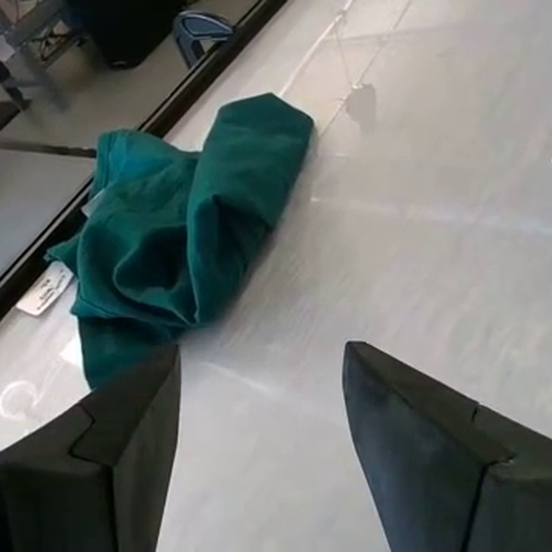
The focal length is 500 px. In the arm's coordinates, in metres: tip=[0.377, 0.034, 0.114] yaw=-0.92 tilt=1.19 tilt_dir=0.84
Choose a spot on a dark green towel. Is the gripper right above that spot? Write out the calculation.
Dark green towel: at (160, 253)
Spot straight below the gripper: (385, 543)
Error right in the picture ≈ -0.088 m
Error up in the picture ≈ 0.159 m
Picture right, in the arm's axes = (cos(yaw), sin(yaw)) = (cos(-0.92), sin(-0.92)) = (0.606, -0.796)
Picture up, in the arm's axes = (-sin(yaw), cos(yaw)) = (0.796, 0.606)
Move = error right × picture right + error up × picture up = -0.088 × (0.606, -0.796) + 0.159 × (0.796, 0.606) = (0.073, 0.166) m
New position = tip + move = (0.377, 0.034) + (0.073, 0.166) = (0.450, 0.200) m
Distance to move = √(0.073² + 0.166²) = 0.181 m
Lined up (within 0.02 m)? 0.181 ≥ 0.02, so no
